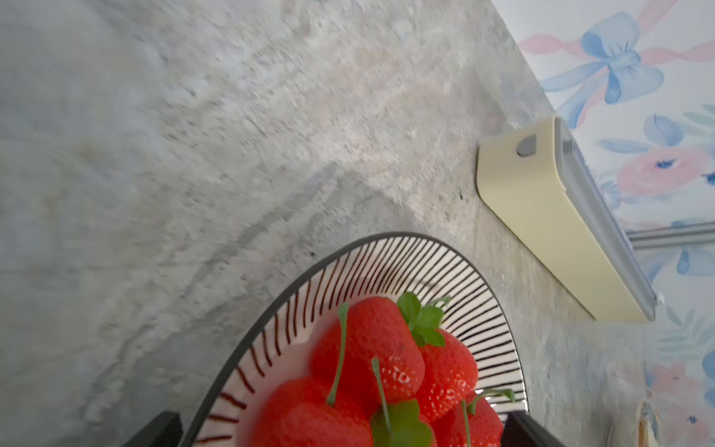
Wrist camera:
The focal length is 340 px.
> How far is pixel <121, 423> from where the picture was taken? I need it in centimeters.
9.3 centimeters
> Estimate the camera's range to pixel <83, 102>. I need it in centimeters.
10.0 centimeters
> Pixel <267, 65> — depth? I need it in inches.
5.9 inches
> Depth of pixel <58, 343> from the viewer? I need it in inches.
3.4 inches
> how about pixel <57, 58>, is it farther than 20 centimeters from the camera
nope
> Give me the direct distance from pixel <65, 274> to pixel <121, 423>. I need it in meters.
0.043 meters
